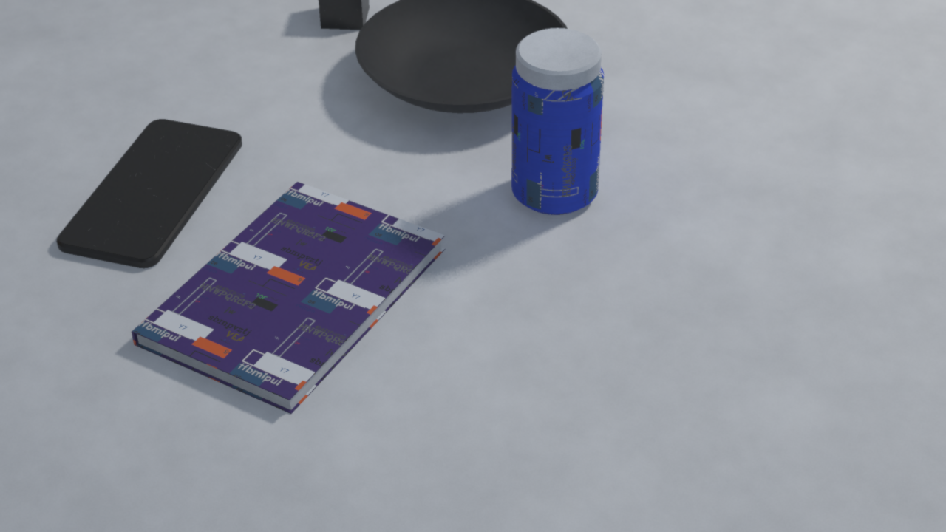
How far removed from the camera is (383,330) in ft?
3.253

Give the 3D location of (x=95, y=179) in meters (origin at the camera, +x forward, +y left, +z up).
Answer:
(1.119, 0.275, 0.063)

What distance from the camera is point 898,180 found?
1106 mm

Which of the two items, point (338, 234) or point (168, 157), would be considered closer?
point (338, 234)

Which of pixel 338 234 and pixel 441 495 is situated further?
pixel 338 234

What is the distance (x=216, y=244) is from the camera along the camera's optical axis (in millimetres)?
1060

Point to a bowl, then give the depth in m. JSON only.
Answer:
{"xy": [449, 50], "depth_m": 1.238}

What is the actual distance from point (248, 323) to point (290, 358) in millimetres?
44

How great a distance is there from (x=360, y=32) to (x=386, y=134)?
0.326 feet

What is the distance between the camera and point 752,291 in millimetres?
1016

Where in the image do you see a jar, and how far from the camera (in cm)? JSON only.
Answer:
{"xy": [556, 120], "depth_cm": 102.1}

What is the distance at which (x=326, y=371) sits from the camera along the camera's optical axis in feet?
3.152

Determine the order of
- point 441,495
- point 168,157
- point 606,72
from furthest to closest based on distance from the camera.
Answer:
point 606,72 → point 168,157 → point 441,495

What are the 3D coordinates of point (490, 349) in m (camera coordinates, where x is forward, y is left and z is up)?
(0.977, -0.011, -0.053)

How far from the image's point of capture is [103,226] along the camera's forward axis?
3.491 feet

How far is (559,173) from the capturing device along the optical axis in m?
1.049

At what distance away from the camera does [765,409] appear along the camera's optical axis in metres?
0.933

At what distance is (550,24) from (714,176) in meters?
0.201

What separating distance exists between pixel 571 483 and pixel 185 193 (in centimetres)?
37.5
